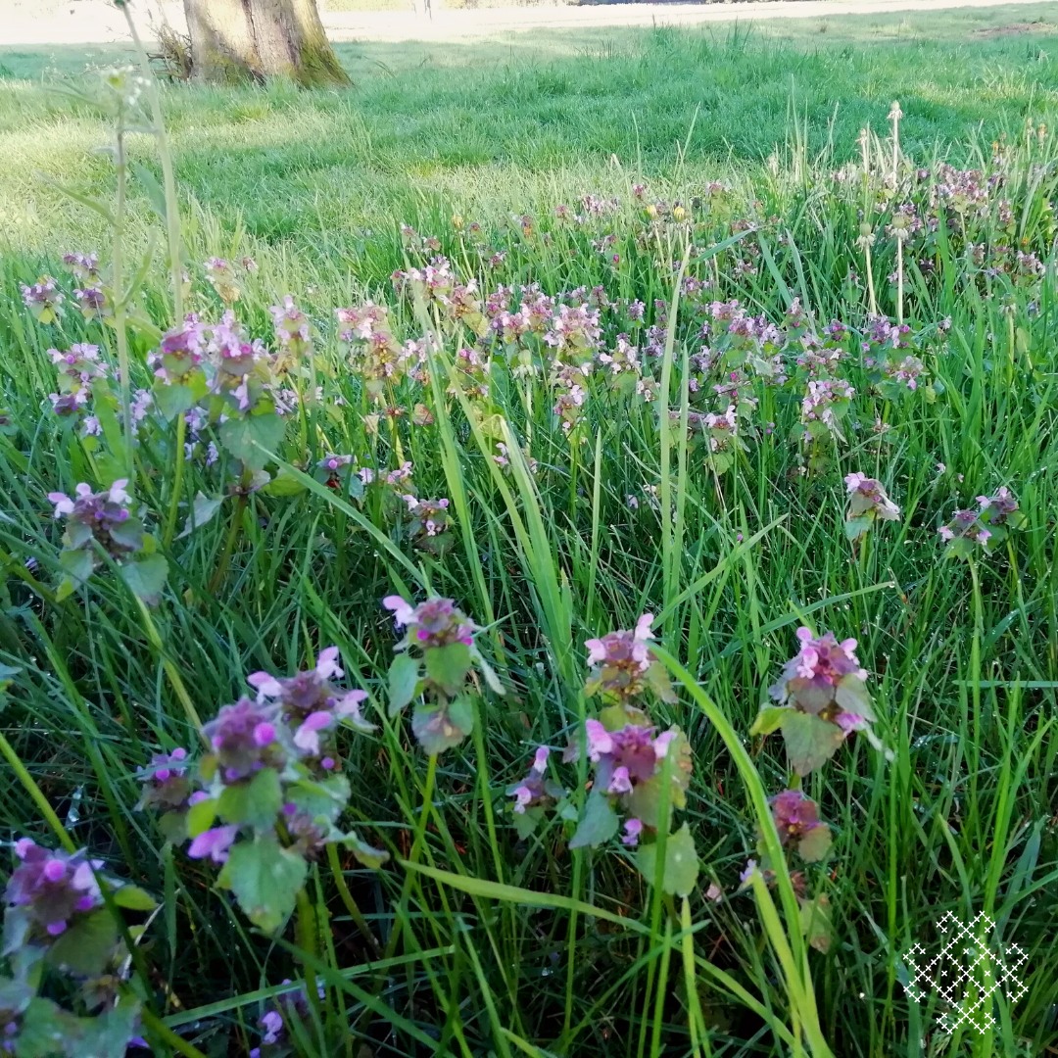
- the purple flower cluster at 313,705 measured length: 3 centimeters
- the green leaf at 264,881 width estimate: 2 centimeters
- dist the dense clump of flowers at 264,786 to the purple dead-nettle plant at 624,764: 10 centimeters
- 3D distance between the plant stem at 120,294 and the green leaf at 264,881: 30 centimeters
